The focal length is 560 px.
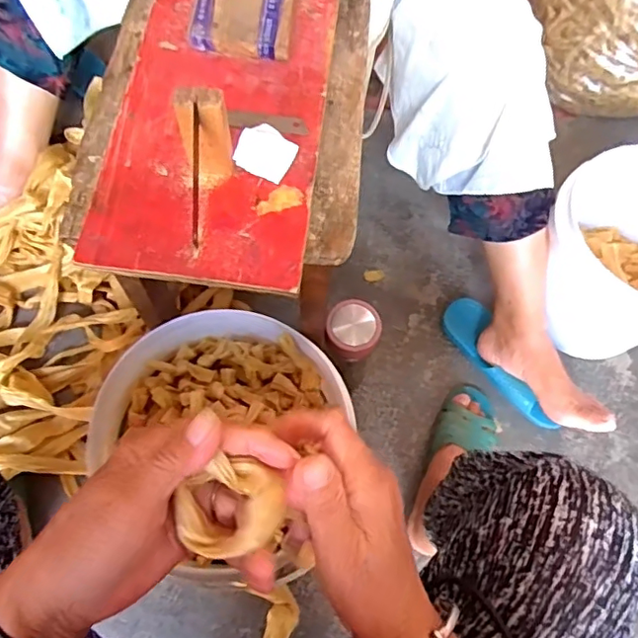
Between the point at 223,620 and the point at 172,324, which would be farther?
the point at 223,620

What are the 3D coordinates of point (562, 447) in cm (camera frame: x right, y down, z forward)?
(34.9, 18.5, 81.0)

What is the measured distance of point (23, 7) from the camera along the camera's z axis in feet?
2.433

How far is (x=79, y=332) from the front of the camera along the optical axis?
82.2 centimetres

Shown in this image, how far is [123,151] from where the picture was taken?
1.476 feet

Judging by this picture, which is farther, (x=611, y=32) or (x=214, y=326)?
(x=611, y=32)

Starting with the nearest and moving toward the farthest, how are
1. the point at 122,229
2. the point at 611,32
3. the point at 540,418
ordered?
the point at 122,229 → the point at 540,418 → the point at 611,32

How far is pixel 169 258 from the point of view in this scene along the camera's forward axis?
418 millimetres

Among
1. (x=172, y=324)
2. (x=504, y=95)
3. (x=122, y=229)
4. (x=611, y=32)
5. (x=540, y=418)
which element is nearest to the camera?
(x=122, y=229)

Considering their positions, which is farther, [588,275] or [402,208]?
[402,208]

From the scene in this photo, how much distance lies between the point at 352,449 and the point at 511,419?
595 millimetres

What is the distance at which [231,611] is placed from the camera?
0.728 meters

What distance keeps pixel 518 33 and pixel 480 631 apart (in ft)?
2.135

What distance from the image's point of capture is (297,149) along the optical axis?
456 mm

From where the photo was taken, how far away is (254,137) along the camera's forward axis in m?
0.440

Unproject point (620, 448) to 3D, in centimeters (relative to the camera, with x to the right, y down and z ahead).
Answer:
(43.7, 18.8, 81.7)

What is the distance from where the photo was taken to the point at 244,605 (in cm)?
73.1

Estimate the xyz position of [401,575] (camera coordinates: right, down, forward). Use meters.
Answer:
(0.041, 0.128, 0.281)

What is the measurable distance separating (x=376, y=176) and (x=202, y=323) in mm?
507

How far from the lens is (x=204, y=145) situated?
1.359ft

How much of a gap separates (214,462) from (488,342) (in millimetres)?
624

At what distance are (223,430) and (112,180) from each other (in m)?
0.257

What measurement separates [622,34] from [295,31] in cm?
67.4
